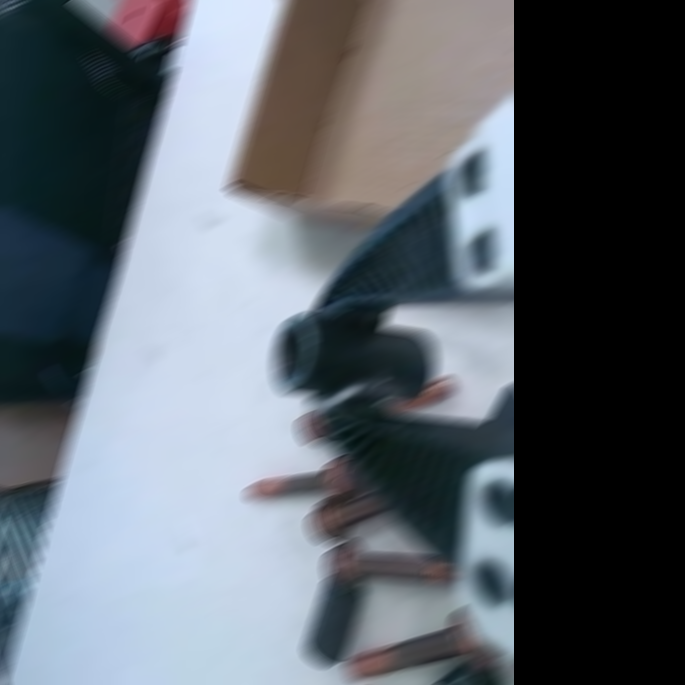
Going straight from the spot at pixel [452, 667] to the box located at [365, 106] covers 264mm.
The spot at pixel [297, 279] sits 282mm from the camera.
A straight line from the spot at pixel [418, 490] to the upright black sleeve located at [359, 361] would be 33mm long.
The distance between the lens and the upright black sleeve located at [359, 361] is 115mm.
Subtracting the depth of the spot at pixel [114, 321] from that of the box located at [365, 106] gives -191mm.
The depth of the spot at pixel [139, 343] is 410mm.
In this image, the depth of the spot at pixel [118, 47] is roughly 622mm.
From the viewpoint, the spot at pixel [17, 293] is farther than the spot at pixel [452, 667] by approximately 276mm.
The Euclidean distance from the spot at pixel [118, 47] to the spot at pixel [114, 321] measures 398mm.
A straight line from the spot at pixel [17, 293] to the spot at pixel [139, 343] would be 149mm long.
